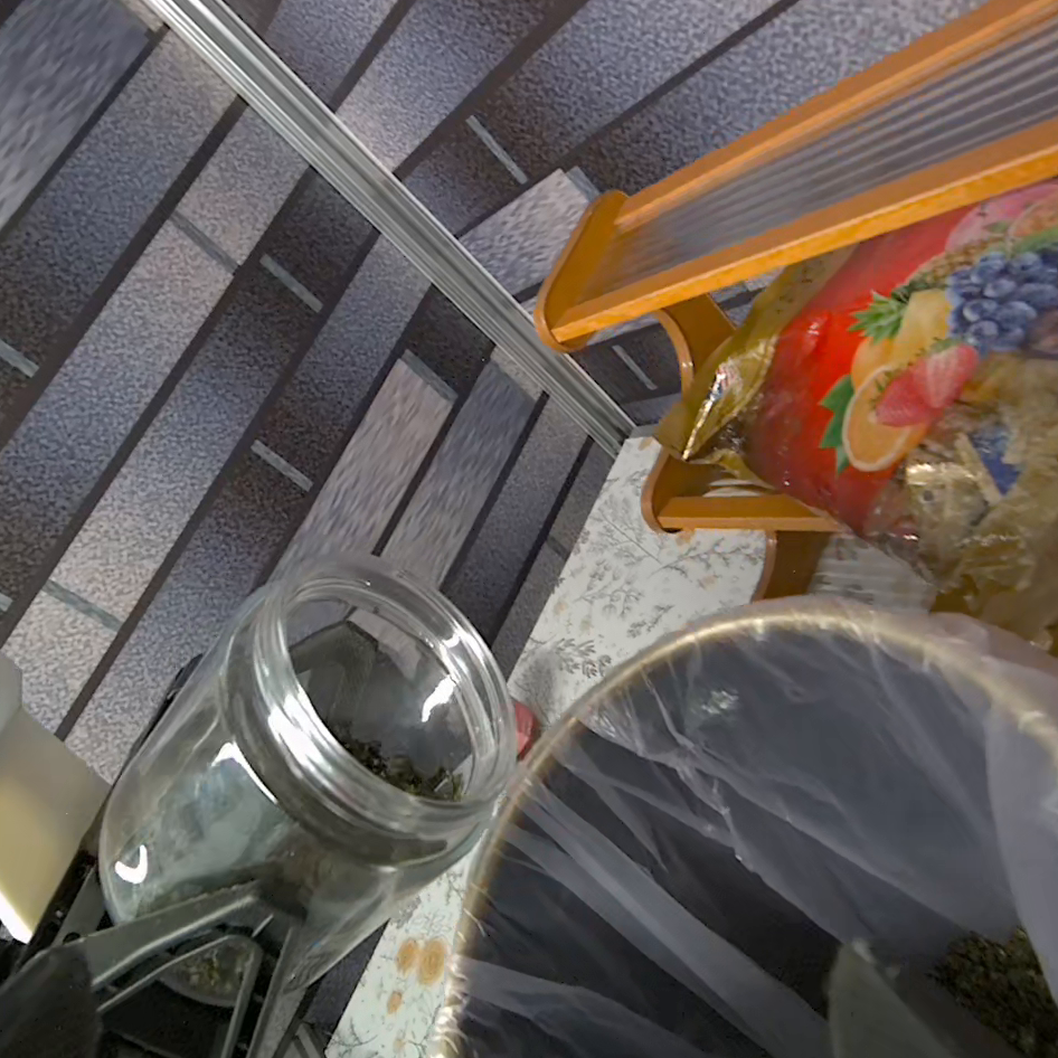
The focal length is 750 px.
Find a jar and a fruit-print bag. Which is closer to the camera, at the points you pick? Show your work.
Jar: at (246, 800), depth ~ 16.0 cm
Fruit-print bag: at (1037, 348), depth ~ 30.6 cm
Depths: 16.0 < 30.6
Closer: jar
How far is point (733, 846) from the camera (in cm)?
32.9
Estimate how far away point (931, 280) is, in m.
0.354
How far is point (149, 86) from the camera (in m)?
0.673
